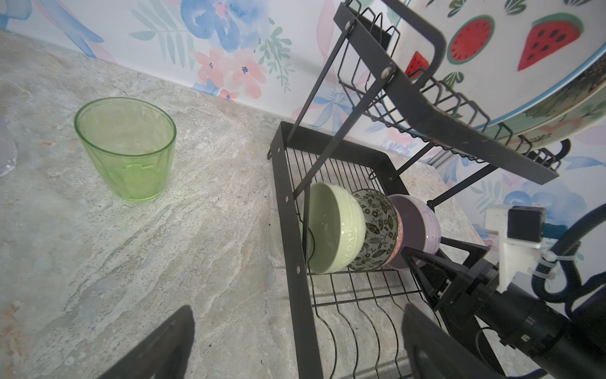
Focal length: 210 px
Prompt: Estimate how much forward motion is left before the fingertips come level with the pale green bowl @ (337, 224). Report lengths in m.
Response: 0.146 m.

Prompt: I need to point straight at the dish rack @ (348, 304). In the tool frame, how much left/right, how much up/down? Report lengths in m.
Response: 0.078 m right, 0.193 m down.

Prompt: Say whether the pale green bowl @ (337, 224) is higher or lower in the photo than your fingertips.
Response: Higher.

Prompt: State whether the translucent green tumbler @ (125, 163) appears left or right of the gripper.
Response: Left.

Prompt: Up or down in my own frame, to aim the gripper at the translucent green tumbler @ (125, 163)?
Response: Up.

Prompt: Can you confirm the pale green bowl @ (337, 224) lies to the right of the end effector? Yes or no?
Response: Yes.

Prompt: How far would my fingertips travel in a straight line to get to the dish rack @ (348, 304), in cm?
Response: 25.9 cm.

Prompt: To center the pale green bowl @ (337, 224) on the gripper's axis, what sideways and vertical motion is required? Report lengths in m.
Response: 0.049 m right, 0.053 m down.

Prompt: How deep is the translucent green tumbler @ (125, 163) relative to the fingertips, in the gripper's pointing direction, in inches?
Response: 5.4 in.

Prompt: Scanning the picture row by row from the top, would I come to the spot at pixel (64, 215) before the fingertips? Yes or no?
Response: Yes.

